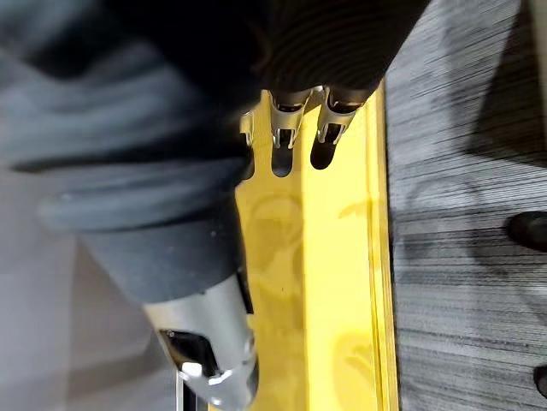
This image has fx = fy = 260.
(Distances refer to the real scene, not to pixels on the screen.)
Input: What's the straight distance from point (45,228) over to point (65,152)? No need to be exact.
Output: 80cm.
Input: Depth reading at point (435,147)? No need to be exact.
Output: 52cm.
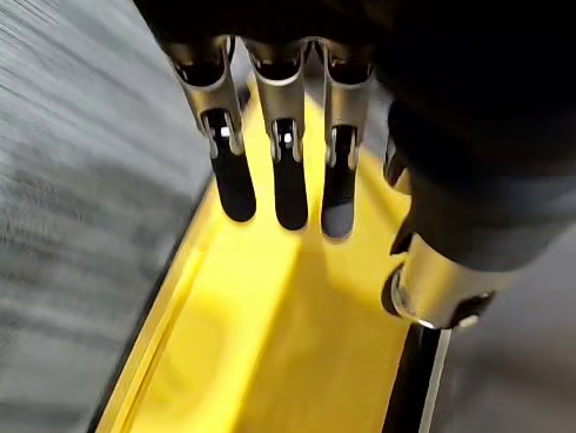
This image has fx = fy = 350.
Input: What's the straight distance from point (131,341) over to point (455,418)? No need to be exact.
Output: 74cm.
Input: Depth reading at point (131,341)? No need to be exact.
Output: 59cm.
